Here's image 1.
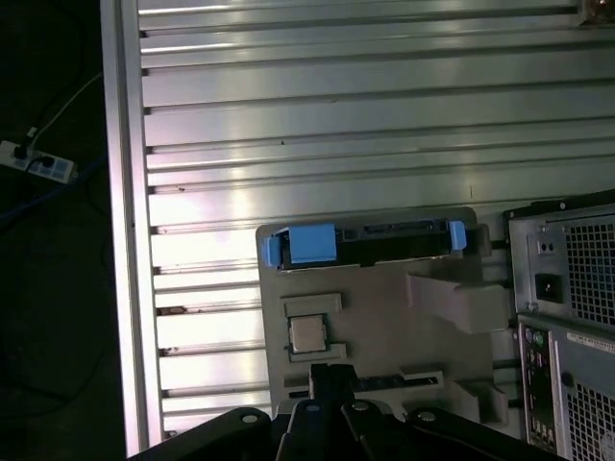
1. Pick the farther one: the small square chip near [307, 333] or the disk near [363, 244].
the small square chip
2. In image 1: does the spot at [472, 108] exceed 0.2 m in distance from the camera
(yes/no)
yes
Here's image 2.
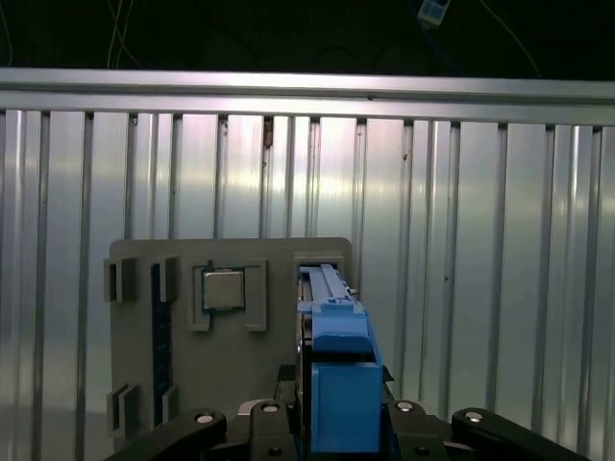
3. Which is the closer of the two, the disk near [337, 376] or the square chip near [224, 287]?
the disk
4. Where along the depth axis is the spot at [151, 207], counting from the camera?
0.334 m
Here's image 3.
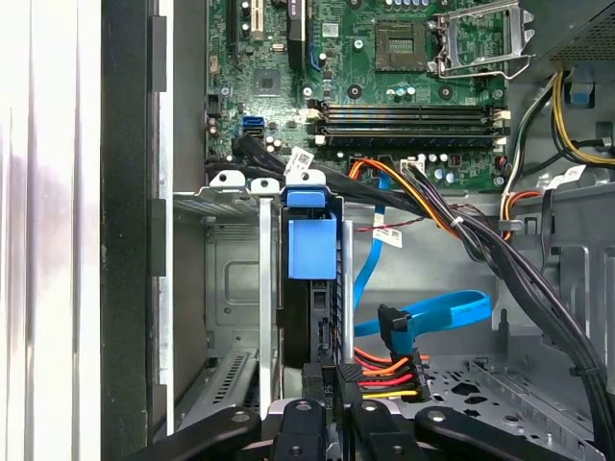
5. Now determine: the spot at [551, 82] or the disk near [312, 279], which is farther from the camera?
the spot at [551, 82]
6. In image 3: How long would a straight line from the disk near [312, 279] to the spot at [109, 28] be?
0.132 m
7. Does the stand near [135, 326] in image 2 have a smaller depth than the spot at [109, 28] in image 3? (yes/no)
no
